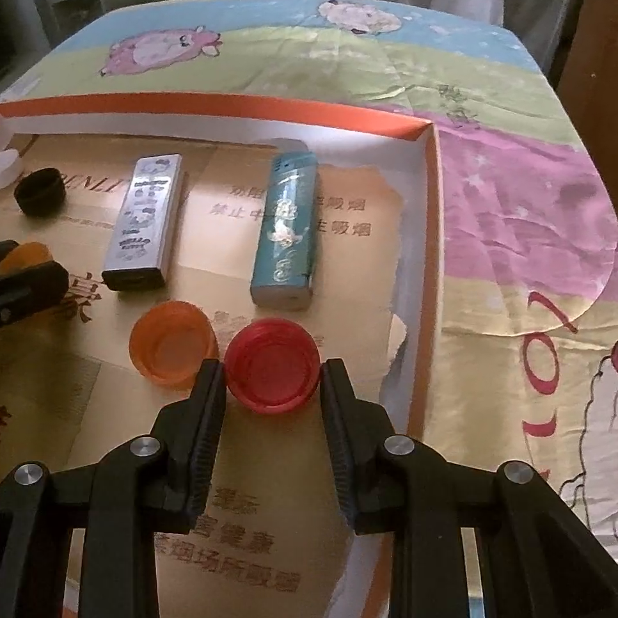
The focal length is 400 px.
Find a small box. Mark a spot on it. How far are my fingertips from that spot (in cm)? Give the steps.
Where the fingertips would meet: pixel (279, 377), depth ≈ 12.9 cm
Small box: pixel (284, 259), depth ≈ 14.6 cm
Ahead = object depth - fingertip depth = 14.6 - 12.9 = 1.7 cm
Right of the fingertips ≈ 0.2 cm
Down from the fingertips ≈ -4.0 cm
Distance = √(ahead² + right² + down²) = √(1.7² + 0.2² + (-4.0)²) = 4.4 cm
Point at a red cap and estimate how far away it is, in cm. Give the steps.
Location: (270, 360)
Edges: (264, 319), (280, 413)
Size in pixels = √((280 - 264)² + (413 - 319)²) = 95 px
Real size ≈ 2.9 cm
Depth = focal length × real size / size in pixels = 400 × 2.9 / 95 = 12.2 cm
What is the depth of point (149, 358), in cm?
13.1
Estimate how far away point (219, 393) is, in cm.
10.3
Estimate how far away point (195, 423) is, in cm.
8.4
